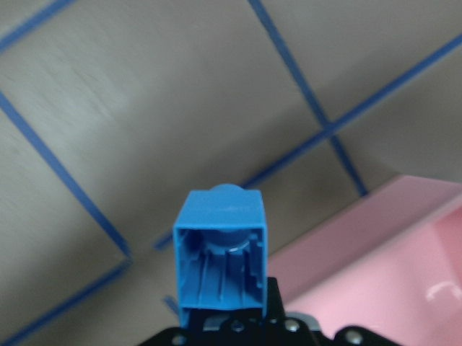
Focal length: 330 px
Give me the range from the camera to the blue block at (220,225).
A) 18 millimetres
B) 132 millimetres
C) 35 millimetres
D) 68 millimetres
B
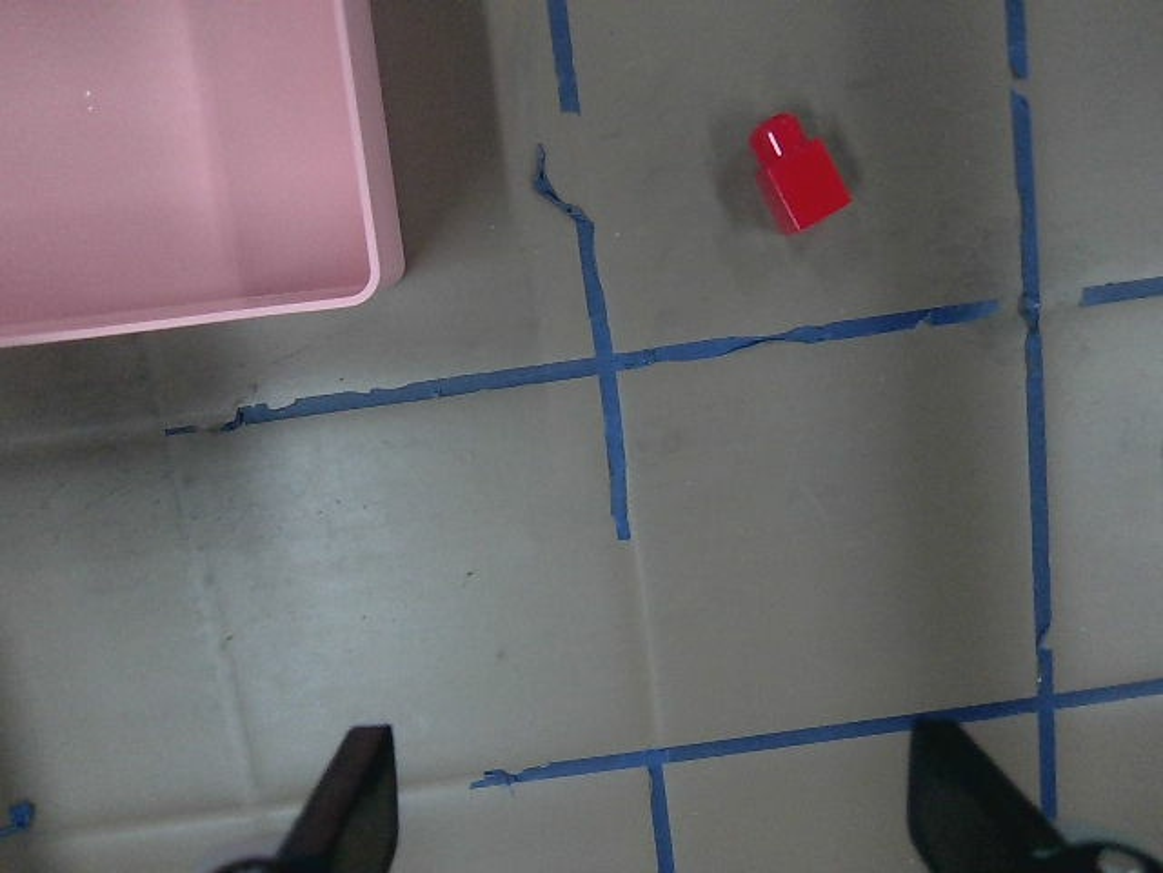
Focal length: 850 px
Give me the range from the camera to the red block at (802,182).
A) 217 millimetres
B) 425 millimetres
B
